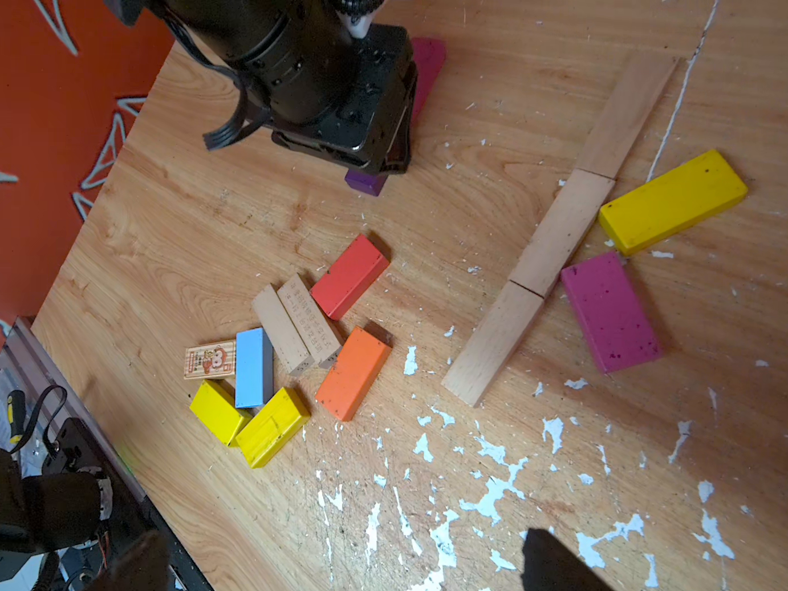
Prompt: In the gripper's own frame, what is the left/right and up/down move toward the yellow block @ <673, 198>?
Response: Right by 7.1 in and up by 2.2 in

Prompt: Along the gripper's pointing direction, would the yellow block @ <673, 198> lie beyond a 3 in advance?
Response: Yes

